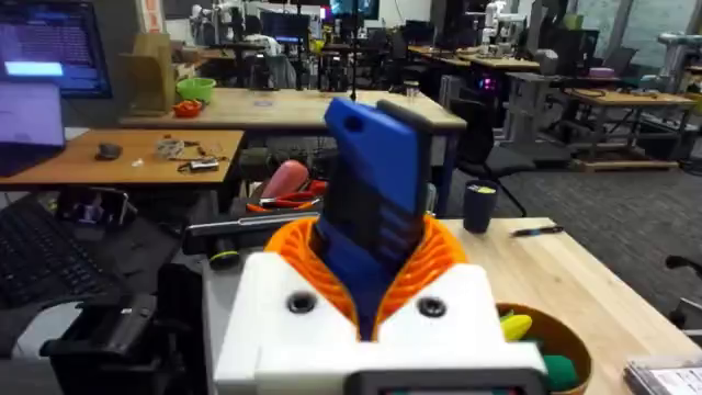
1. How much distance separates the camera from the surface at <441, 120> (m)? Tell me briefly.
The surface at <441, 120> has a depth from the camera of 2.04 meters.
2. How much distance separates the camera from the surface at <550, 349> (m)? Tell me briefly.
The surface at <550, 349> has a depth from the camera of 0.51 meters.
3. Please estimate how far the surface at <441, 120> lies from the surface at <550, 349>. In m, please. Tell me briefly.
distance from the surface at <441, 120> to the surface at <550, 349> is roughly 1.64 meters
